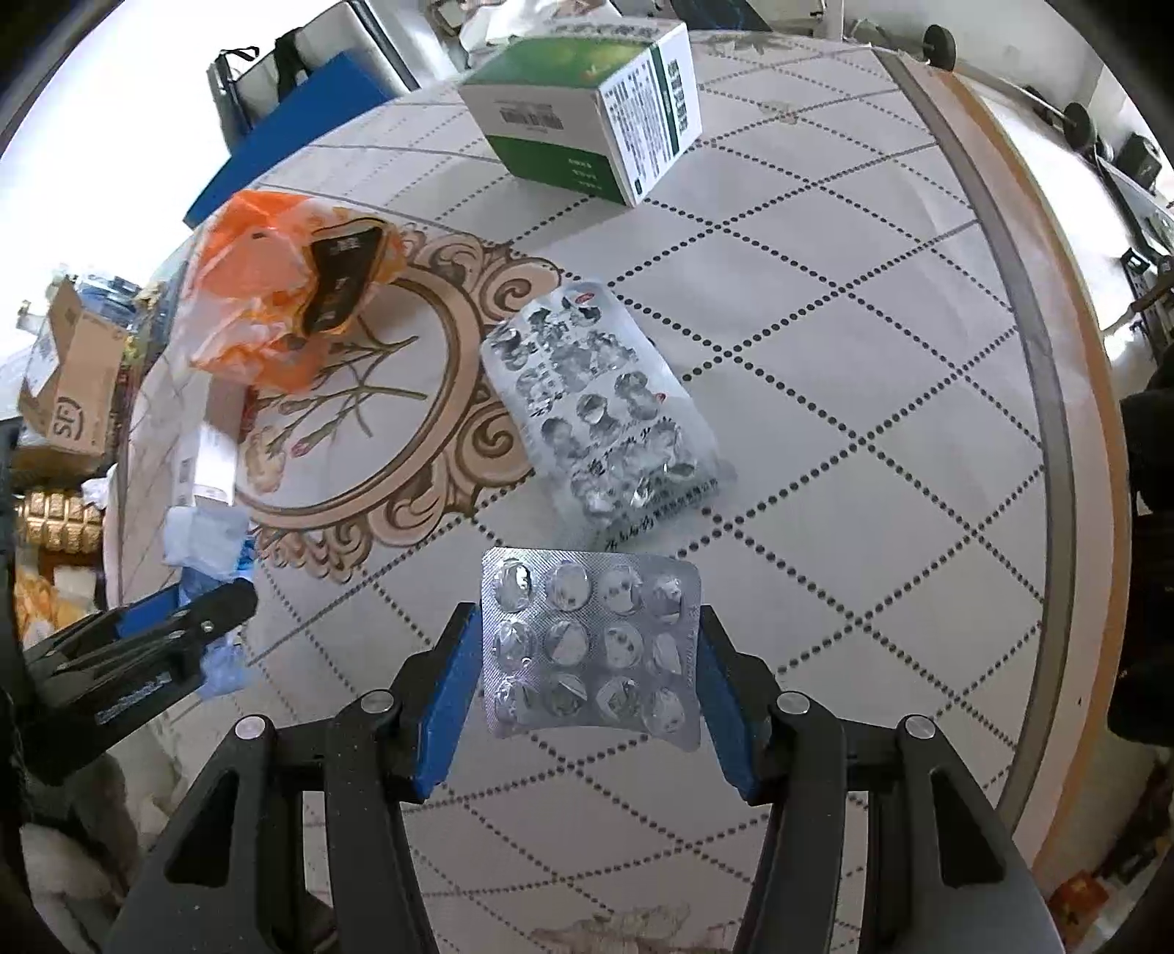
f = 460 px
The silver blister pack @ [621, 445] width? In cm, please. Maybe 6.5 centimeters.
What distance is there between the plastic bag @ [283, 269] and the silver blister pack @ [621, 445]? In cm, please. Approximately 18.1 centimeters.
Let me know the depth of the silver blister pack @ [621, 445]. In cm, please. I'd estimate 17.2 centimeters.
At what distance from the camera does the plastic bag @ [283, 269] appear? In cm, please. Roughly 16.3 centimeters.
